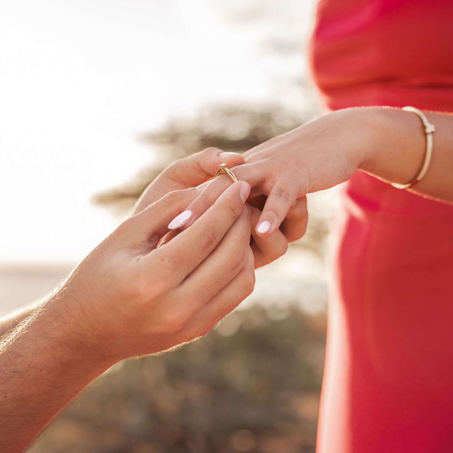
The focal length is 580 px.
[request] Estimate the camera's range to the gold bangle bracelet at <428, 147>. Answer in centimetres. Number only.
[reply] 44.8
